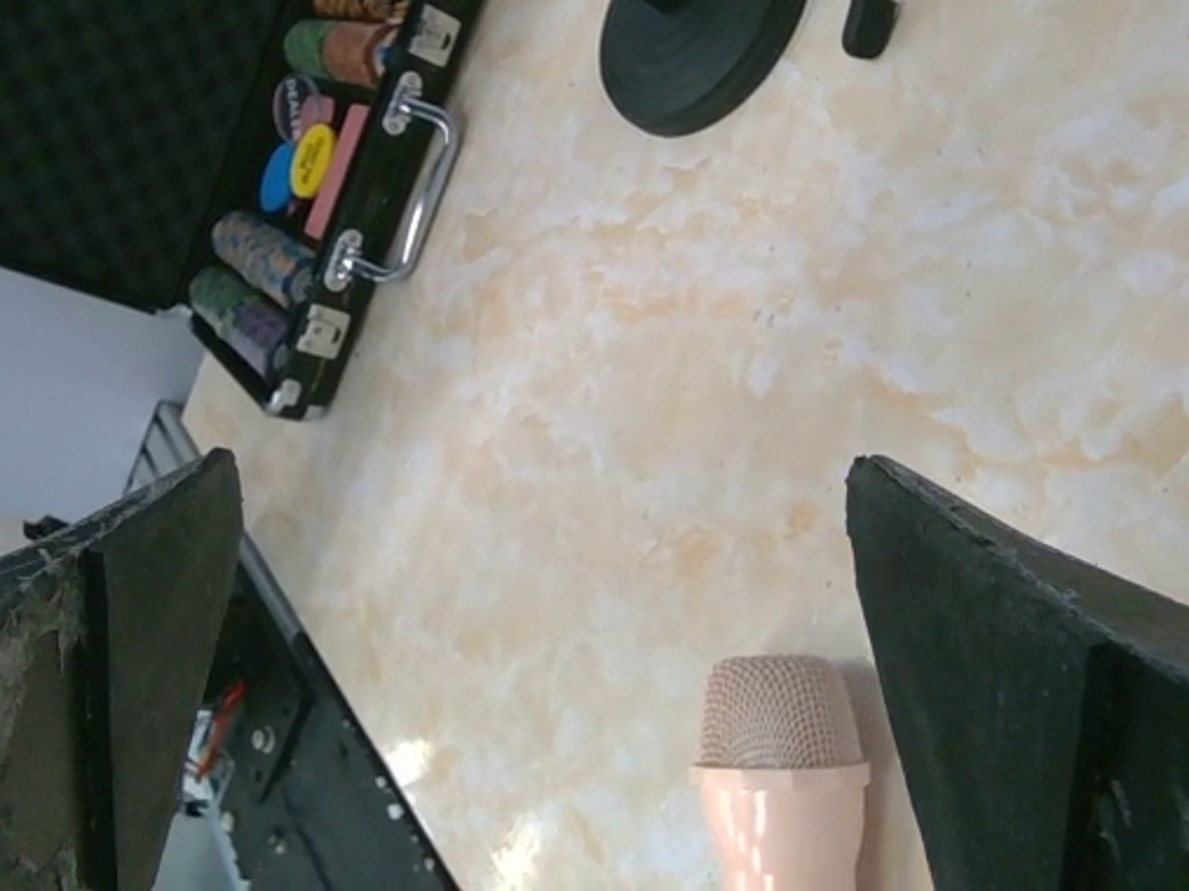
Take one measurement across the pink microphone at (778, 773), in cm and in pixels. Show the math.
True size ≈ 4.6 cm
Edge pixels: (695, 773), (868, 773)
Size in pixels = 868 - 695 = 173 px
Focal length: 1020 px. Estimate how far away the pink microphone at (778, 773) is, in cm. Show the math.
Depth = focal length · true size / size in pixels = 1020 · 4.6 / 173 = 27.1 cm
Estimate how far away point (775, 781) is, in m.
0.265
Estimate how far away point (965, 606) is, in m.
0.105
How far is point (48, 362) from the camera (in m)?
0.798
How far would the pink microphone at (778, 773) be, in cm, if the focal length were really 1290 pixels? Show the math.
Depth = focal length · true size / size in pixels = 1290 · 4.6 / 173 = 34.3 cm
